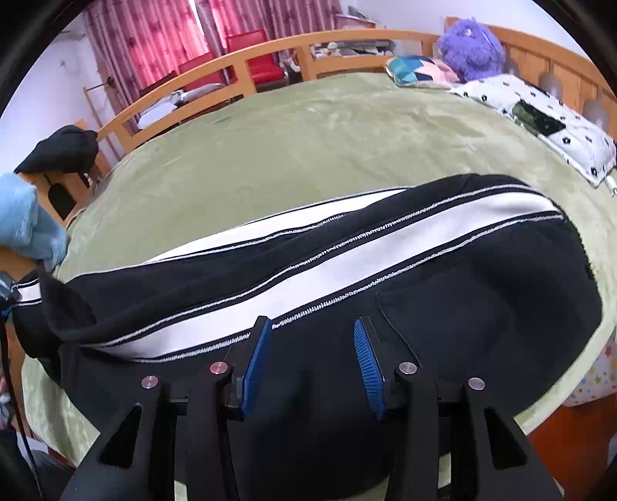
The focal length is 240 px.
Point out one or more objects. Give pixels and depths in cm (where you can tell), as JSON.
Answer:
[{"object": "spotted pillow", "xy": [540, 123]}, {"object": "purple plush toy", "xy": [471, 46]}, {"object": "green bed cover", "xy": [308, 135], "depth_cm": 46.1}]

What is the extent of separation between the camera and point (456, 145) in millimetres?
351

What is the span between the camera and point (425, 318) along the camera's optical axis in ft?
0.53

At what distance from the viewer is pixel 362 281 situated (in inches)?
7.82

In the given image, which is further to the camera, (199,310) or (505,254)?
(199,310)

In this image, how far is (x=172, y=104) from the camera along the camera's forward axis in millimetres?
1335

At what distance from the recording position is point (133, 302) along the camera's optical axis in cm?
23.6

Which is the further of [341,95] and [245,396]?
[341,95]

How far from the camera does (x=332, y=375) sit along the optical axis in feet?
0.53

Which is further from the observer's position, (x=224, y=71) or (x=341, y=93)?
(x=224, y=71)

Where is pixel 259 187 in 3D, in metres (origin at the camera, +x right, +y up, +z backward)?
(-0.087, 0.119, -0.361)

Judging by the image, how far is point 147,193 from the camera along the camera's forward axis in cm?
48.9

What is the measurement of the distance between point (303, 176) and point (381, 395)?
0.34 meters

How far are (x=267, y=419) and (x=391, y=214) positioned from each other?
0.647 ft

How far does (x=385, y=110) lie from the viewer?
0.49 m

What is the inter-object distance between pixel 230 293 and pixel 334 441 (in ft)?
0.53

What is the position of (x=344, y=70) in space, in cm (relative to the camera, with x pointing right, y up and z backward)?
(14.2, 87.8, -81.7)

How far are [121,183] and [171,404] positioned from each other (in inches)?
37.30
